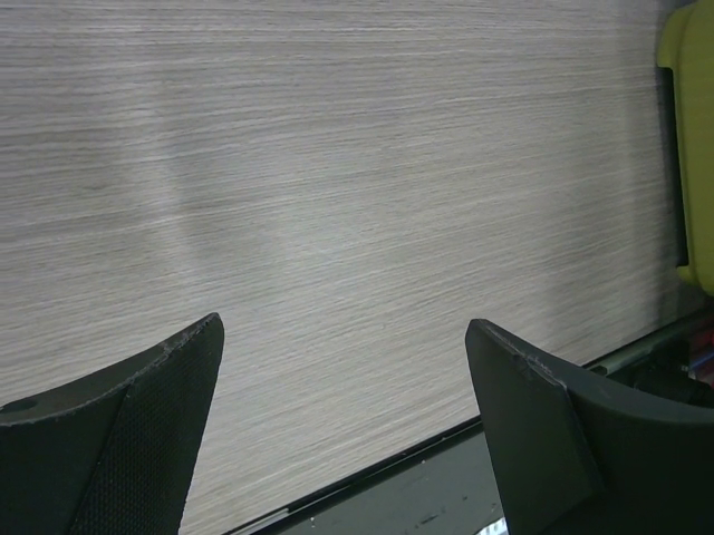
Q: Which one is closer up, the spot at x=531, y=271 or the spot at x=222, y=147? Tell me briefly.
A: the spot at x=222, y=147
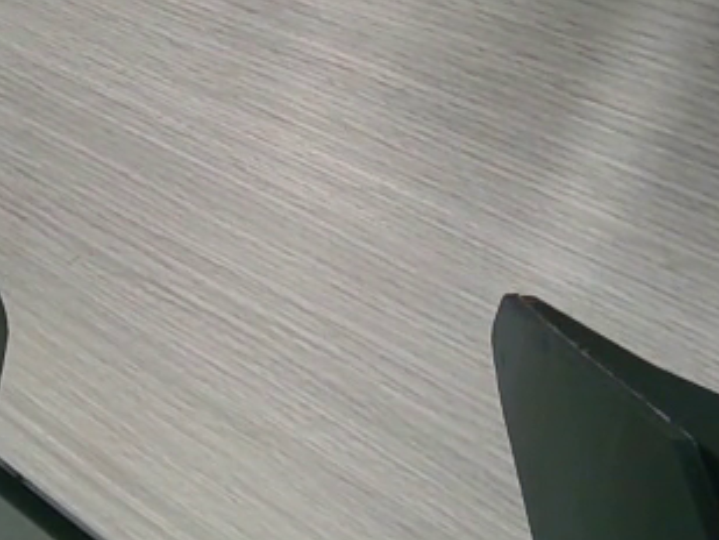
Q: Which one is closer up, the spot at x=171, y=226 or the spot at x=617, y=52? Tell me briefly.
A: the spot at x=617, y=52
